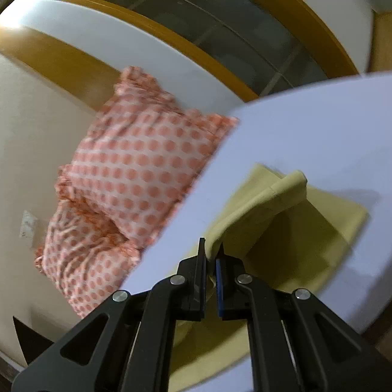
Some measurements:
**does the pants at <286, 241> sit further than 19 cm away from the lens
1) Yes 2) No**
2

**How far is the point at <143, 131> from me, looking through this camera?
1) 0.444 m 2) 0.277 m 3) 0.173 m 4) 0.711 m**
1

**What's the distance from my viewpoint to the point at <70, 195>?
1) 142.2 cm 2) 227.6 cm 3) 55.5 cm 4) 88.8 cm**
3

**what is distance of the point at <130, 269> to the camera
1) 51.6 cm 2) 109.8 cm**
1

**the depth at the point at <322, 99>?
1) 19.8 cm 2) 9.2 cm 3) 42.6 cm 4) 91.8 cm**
1

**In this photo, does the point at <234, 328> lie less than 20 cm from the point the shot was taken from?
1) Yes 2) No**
1

